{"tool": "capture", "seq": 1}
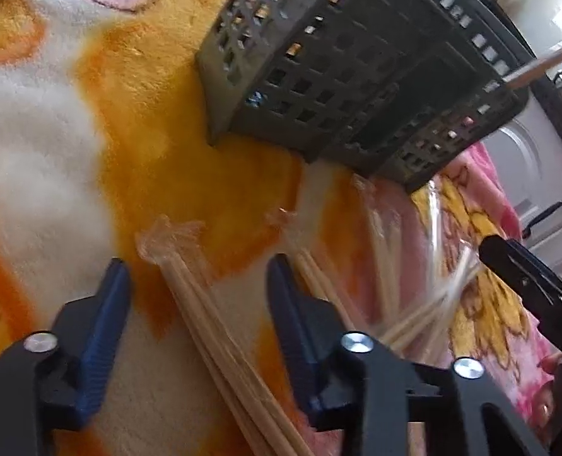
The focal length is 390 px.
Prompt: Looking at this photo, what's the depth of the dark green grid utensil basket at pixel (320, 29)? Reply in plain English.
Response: Its depth is about 0.133 meters.

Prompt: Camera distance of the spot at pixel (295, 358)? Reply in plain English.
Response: Approximately 0.090 meters.

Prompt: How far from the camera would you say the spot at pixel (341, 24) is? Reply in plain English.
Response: Depth: 0.133 meters.

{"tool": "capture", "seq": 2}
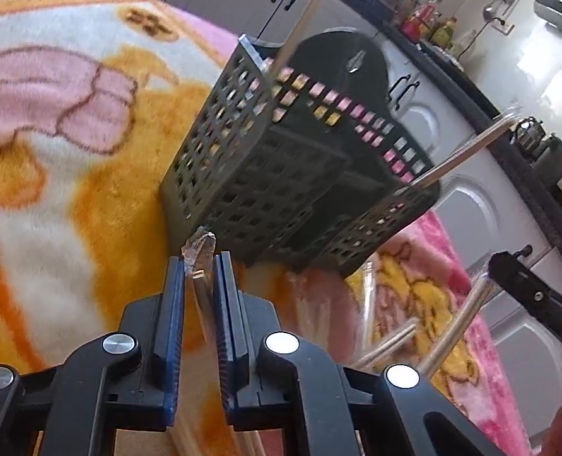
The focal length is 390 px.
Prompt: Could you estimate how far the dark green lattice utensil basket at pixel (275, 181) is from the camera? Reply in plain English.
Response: Close to 0.215 meters.

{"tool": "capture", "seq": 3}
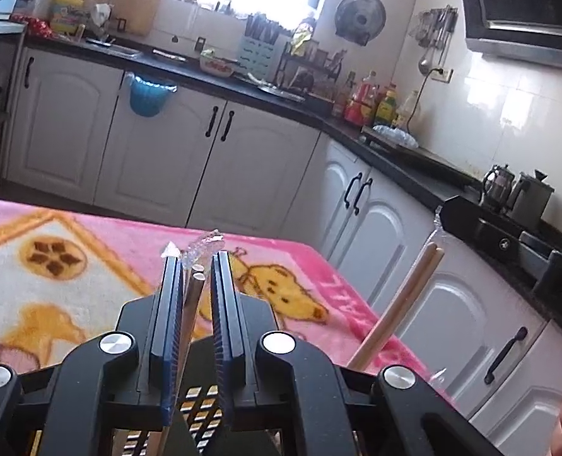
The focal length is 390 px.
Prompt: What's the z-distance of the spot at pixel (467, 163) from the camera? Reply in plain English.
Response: Close to 1.508 meters.

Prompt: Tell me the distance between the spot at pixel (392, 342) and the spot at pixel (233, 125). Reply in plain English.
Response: Roughly 1.131 meters.

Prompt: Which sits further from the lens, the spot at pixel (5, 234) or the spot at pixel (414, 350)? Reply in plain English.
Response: That's the spot at pixel (414, 350).

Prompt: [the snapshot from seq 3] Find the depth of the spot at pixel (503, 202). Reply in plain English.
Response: The depth is 1.120 meters.

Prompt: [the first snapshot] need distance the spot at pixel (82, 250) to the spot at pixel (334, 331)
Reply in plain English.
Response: Looks like 0.079 meters.

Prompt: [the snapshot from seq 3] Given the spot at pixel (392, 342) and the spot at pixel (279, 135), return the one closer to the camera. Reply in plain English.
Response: The spot at pixel (392, 342), by the look of it.

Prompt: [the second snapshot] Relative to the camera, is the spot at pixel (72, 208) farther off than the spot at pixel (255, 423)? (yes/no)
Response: Yes.

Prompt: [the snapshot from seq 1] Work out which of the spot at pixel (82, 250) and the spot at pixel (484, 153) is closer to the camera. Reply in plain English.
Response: The spot at pixel (82, 250) is closest.

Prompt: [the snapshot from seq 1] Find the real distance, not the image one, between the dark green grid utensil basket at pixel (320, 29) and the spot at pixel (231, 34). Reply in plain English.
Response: That's roughly 0.055 meters.

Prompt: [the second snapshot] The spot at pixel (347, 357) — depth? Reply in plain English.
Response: Its depth is about 0.278 meters.

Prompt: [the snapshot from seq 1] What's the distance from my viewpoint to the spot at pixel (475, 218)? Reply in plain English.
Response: I'd say 0.355 meters.

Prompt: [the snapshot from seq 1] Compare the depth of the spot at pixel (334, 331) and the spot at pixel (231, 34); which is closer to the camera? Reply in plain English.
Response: Pretty sure it's the spot at pixel (334, 331).

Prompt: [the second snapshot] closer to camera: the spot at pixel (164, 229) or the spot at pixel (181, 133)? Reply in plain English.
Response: Should be the spot at pixel (164, 229).

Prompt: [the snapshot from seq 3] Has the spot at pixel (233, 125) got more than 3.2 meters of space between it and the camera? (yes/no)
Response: No.

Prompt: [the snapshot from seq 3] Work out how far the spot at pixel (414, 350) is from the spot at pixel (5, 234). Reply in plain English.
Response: Somewhere around 0.850 meters.

